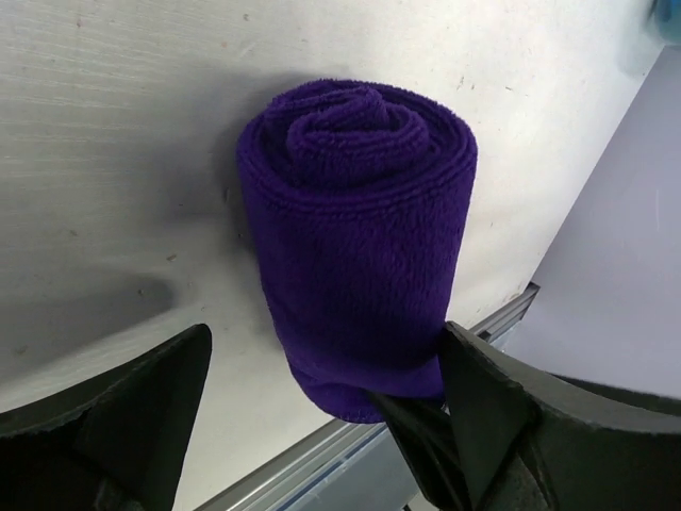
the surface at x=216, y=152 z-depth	5.3 in
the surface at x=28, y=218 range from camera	4.1 in
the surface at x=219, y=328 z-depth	7.1 in
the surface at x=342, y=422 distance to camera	14.0 in
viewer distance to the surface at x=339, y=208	3.9 in
